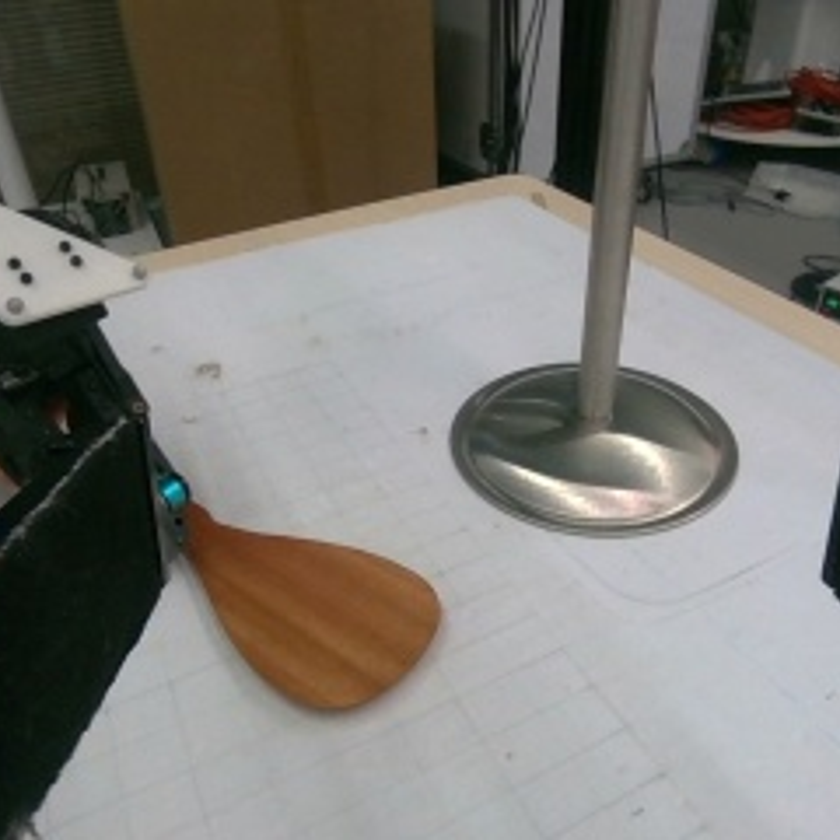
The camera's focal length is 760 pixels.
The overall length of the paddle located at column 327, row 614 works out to 0.092 m.
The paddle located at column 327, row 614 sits 0.302 m from the camera.
